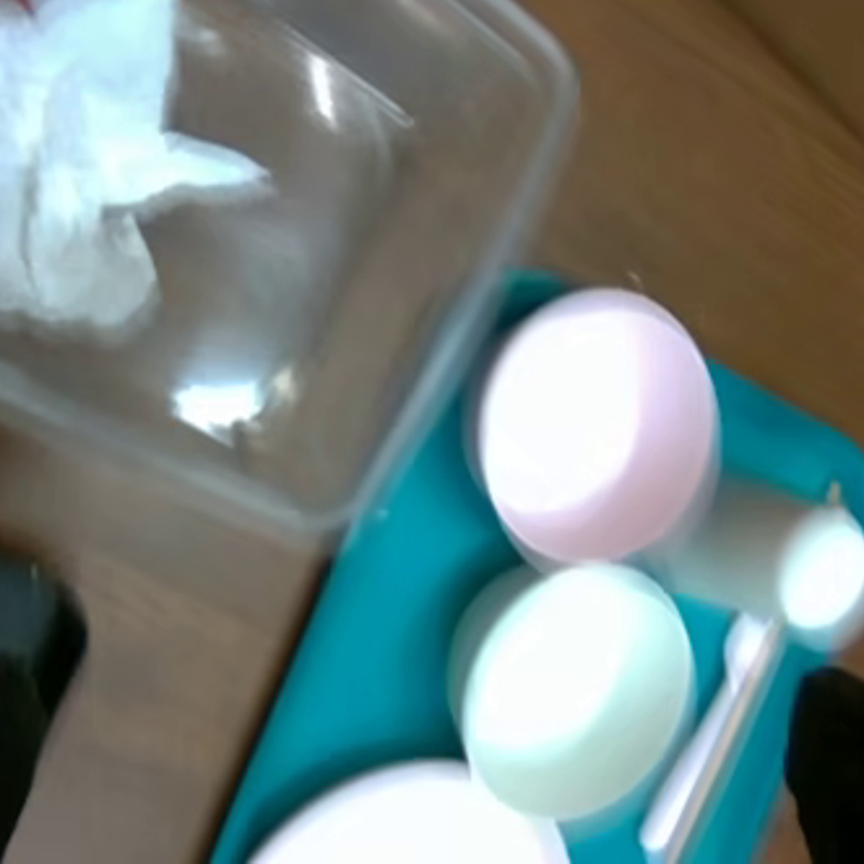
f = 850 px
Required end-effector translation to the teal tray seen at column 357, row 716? Left 2.7 cm, down 23.2 cm, forward 21.5 cm
